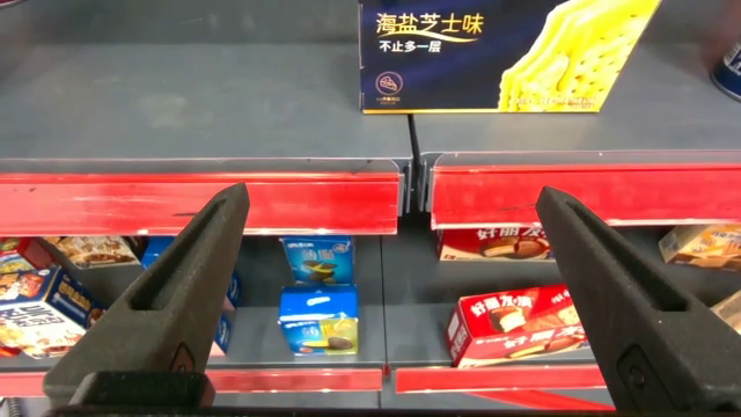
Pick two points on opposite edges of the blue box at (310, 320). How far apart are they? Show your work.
Physical size ≈ 9.6 cm
Endpoints: (279, 320), (357, 320)
Size in the image = 357 − 279 = 78 px
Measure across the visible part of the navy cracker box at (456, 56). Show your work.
Physical size ≈ 15.3 cm
Endpoints: (361, 56), (628, 56)
Size in the image = 628 − 361 = 267 px
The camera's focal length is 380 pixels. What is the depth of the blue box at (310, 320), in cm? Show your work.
Depth = focal length × physical size ÷ size in the image = 380 × 9.6 ÷ 78 = 46.8 cm
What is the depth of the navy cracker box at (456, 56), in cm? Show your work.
Depth = focal length × physical size ÷ size in the image = 380 × 15.3 ÷ 267 = 21.8 cm
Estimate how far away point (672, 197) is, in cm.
23.0
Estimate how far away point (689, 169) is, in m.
0.220
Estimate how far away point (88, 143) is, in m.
0.235
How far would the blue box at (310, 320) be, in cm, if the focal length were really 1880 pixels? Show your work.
Depth = focal length × physical size ÷ size in the image = 1880 × 9.6 ÷ 78 = 231.4 cm
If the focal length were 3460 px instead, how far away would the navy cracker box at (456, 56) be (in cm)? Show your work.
Depth = focal length × physical size ÷ size in the image = 3460 × 15.3 ÷ 267 = 198.3 cm
